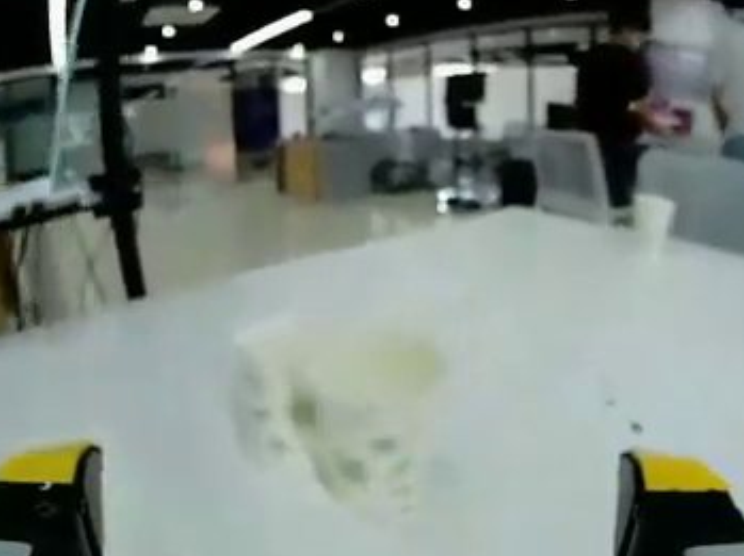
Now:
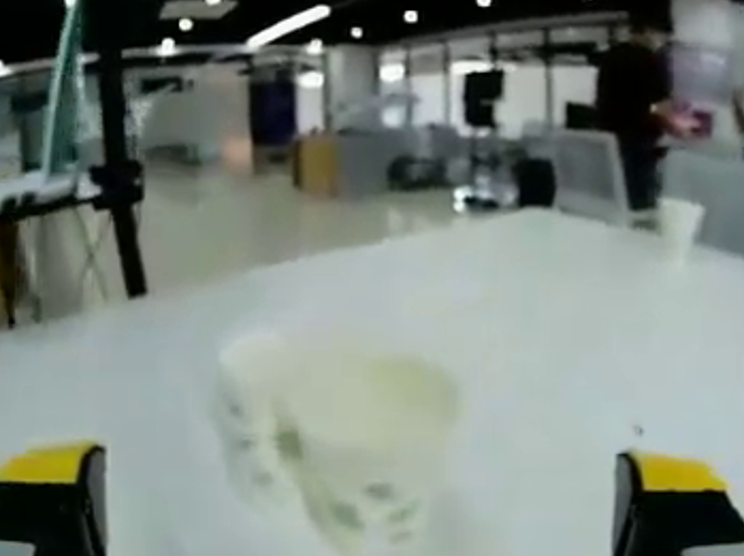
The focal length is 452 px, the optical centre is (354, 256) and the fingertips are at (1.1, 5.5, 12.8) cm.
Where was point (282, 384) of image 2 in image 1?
[296, 359]
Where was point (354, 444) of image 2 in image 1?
[363, 403]
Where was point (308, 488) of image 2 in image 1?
[318, 453]
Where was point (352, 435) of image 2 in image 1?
[357, 397]
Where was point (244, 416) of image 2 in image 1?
[260, 389]
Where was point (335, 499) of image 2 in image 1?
[345, 457]
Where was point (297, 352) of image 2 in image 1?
[306, 336]
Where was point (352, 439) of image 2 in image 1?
[361, 399]
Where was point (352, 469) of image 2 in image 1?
[360, 428]
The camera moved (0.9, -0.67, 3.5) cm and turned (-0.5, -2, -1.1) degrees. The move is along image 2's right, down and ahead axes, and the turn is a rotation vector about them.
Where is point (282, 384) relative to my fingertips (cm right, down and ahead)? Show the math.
In image 1: (296, 359)
Lens distortion: small
With the camera's turn undone = (296, 359) rotated by (0.5, 2, 1.1) degrees = (310, 353)
Parallax in y = 353 - 384 = -31 px
Pixels from centre = 353 - 256 = 97 px
Depth = (focal length · move down - pixels from centre · move ahead) / parallax = (452 · (-0.67) - 97 · 3.5) / (-31) = (-302.84 - 339.5) / (-31) = -642.34 / (-31) = 20.7 cm
Right of the camera ≈ -3.4 cm
Down from the camera ≈ 6.1 cm
Offset = (right, down, depth) - fingertips = (-3.4, 6.1, 20.7) - (1.1, 5.5, 12.8) = (-4.5, 0.6, 7.9) cm
Would the fingertips close on that exact spot? no
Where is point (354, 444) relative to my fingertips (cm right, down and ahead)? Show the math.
In image 1: (363, 403)
Lens distortion: too large to triangulate
Depth ≈ 16.6 cm
Right of the camera ≈ 0.0 cm
Down from the camera ≈ 7.4 cm
Offset = (right, down, depth) - fingertips = (0.0, 7.4, 16.6) - (1.1, 5.5, 12.8) = (-1.1, 1.9, 3.8) cm
Would the fingertips close on that exact spot? no
